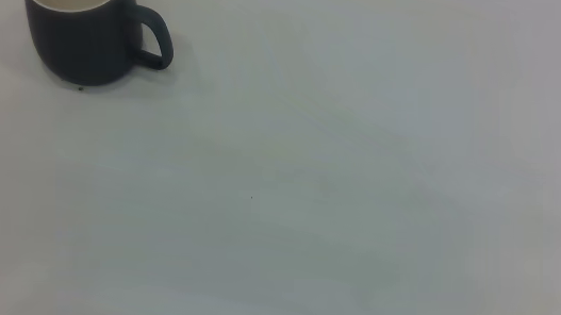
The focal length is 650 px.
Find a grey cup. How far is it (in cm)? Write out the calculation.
Location: (84, 28)
Endpoints: (29, 31), (135, 2)
Size in the image = sqrt((135 - 29)^2 + (31 - 2)^2) = 110 px
True size: about 9.2 cm
Distance = focal length * true size / size in the image = 650 * 9.2 / 110 = 54.4 cm
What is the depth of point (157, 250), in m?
0.502
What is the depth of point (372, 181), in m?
0.539
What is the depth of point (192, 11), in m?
0.624
